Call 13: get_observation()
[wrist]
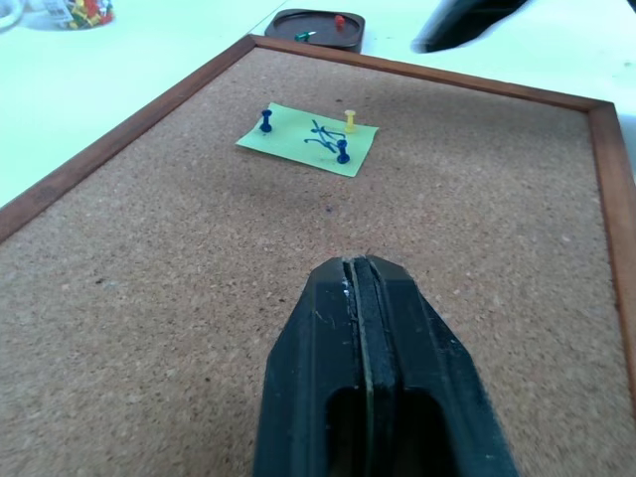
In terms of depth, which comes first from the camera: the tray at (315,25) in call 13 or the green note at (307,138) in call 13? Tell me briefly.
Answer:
Going with the green note.
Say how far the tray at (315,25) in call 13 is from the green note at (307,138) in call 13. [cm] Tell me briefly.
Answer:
Approximately 20.3 centimeters.
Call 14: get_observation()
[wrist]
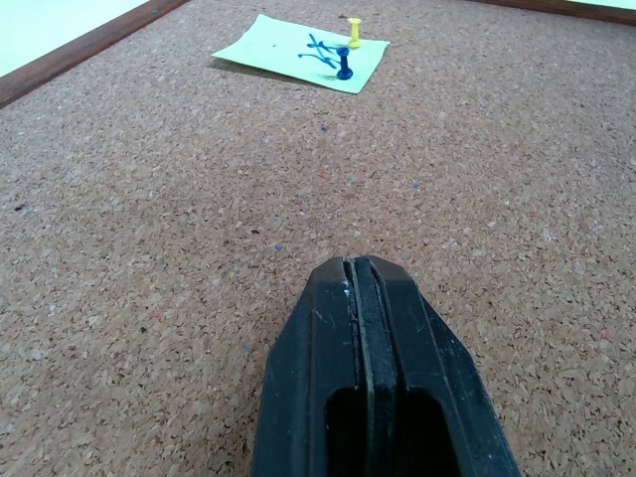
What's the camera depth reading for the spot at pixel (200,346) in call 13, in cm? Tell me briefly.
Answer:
14.5 centimeters.
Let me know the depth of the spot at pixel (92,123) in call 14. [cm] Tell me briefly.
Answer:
Roughly 15.6 centimeters from the viewpoint.
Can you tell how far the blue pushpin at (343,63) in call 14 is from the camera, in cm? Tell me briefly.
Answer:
Depth: 17.7 centimeters.
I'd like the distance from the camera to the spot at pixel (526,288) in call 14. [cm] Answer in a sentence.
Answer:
That's 10.7 centimeters.
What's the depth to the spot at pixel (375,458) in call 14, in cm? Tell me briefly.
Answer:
Roughly 6.4 centimeters.
